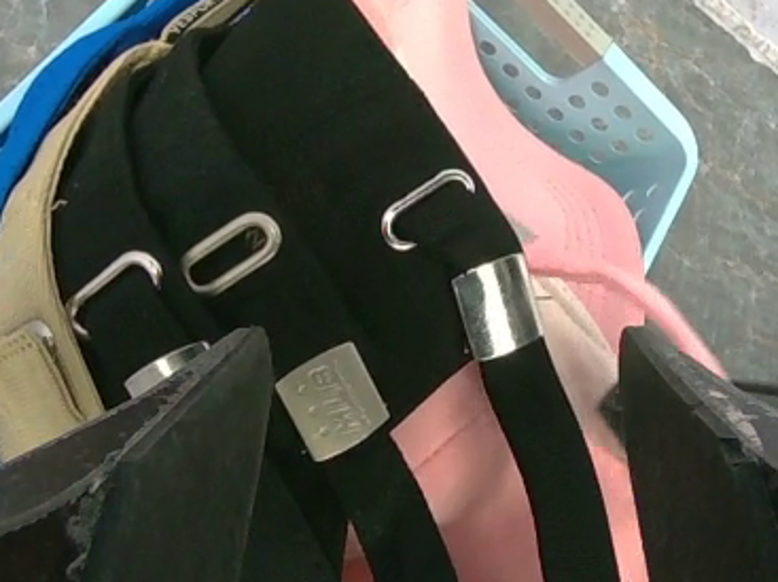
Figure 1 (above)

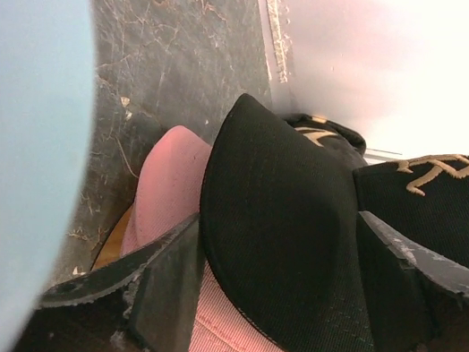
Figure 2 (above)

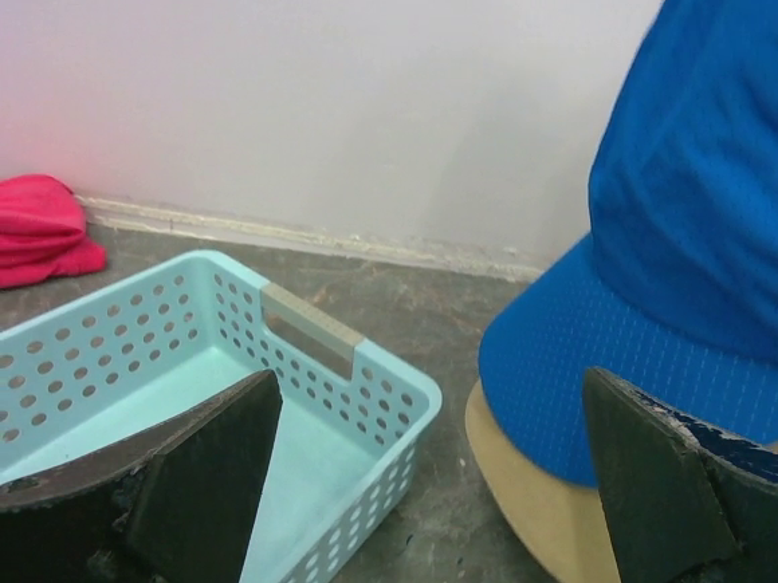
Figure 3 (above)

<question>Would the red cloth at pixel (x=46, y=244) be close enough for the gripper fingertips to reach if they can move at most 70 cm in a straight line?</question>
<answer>Yes.</answer>
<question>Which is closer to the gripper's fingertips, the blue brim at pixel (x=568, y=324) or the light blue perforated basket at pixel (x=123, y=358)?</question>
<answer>The blue brim.</answer>
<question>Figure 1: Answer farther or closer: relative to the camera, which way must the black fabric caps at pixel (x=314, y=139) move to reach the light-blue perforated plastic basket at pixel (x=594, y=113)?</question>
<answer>Farther.</answer>
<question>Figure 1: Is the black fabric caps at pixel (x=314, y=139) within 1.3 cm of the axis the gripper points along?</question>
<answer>No.</answer>
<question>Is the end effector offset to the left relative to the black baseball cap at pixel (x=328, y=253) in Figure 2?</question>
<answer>Yes.</answer>
